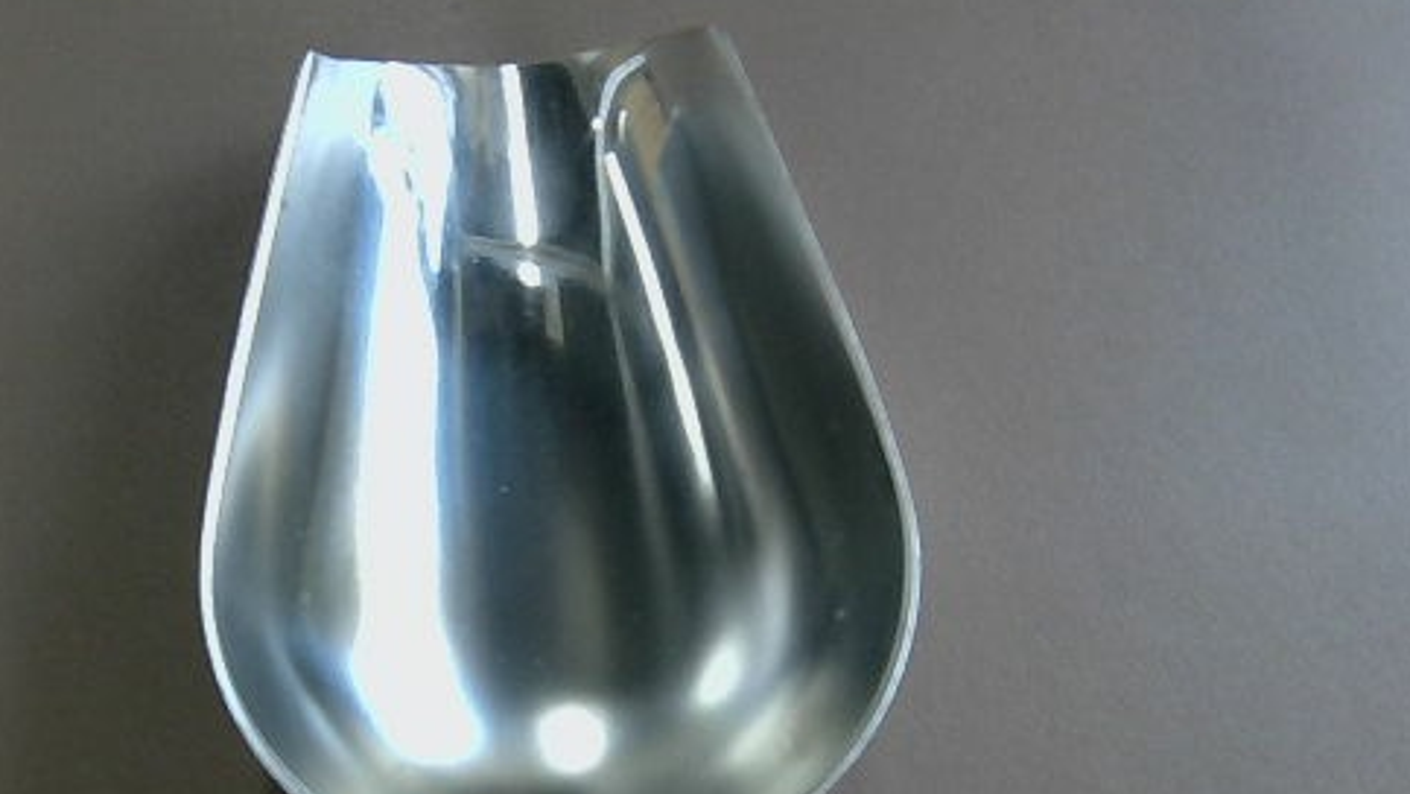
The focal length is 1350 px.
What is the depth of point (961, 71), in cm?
24.2
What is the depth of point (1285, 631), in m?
0.224
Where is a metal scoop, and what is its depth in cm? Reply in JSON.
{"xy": [561, 526], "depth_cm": 20.8}
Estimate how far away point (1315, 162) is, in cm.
23.9
